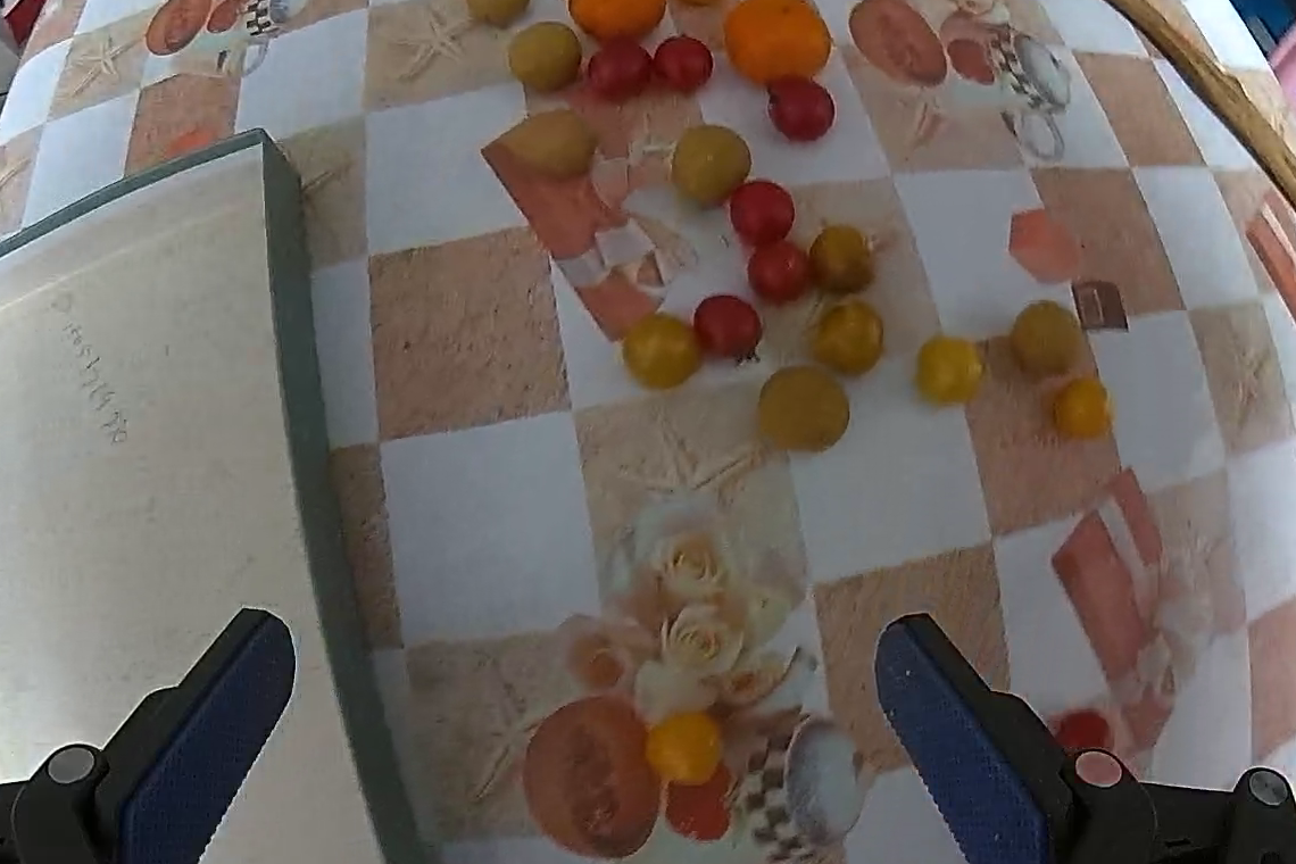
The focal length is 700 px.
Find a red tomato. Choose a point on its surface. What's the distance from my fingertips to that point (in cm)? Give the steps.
Where the fingertips would meet: pixel (579, 596), depth ≈ 13.1 cm
Red tomato: pixel (729, 327), depth ≈ 20.6 cm
Ahead = object depth - fingertip depth = 20.6 - 13.1 = 7.5 cm
Right of the fingertips ≈ 4.5 cm
Down from the fingertips ≈ -6.1 cm
Straight-line distance = √(ahead² + right² + down²) = √(7.5² + 4.5² + (-6.1)²) = 10.7 cm
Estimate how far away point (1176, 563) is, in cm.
18.7
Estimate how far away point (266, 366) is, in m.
0.226
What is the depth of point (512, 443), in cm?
21.8
